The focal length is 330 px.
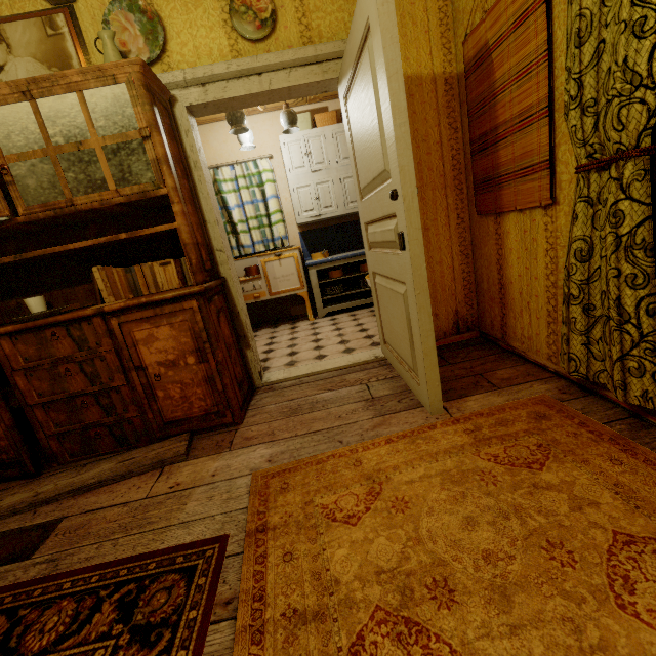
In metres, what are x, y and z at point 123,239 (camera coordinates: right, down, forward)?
(-1.28, -0.55, 2.05)

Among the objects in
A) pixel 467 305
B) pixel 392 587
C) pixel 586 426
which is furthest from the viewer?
pixel 467 305

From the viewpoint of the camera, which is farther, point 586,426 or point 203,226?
point 203,226

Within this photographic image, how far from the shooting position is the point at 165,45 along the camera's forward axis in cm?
217

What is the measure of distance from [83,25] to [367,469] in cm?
319

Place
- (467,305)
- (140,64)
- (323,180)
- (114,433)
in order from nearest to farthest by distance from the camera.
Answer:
(140,64) → (114,433) → (467,305) → (323,180)

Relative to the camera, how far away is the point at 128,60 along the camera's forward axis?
1766 millimetres

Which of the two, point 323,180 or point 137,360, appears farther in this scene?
point 323,180

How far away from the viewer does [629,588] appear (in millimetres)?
892

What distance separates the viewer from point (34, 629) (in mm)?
1121

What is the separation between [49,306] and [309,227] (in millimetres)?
3457

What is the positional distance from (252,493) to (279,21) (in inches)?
114

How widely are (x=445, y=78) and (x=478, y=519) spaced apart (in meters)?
2.77

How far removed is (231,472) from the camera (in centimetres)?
175

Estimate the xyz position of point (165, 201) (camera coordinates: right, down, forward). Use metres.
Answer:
(-1.08, -0.84, 2.19)

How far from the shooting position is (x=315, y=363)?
9.76ft

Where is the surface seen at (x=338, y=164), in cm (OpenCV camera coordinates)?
(14, -220, 441)

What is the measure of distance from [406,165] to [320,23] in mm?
1554

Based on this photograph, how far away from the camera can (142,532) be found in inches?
57.6

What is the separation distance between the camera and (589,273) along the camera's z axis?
1.50m

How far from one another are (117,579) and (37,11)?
3.21 m

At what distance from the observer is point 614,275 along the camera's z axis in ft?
4.45

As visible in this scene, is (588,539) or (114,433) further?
(114,433)
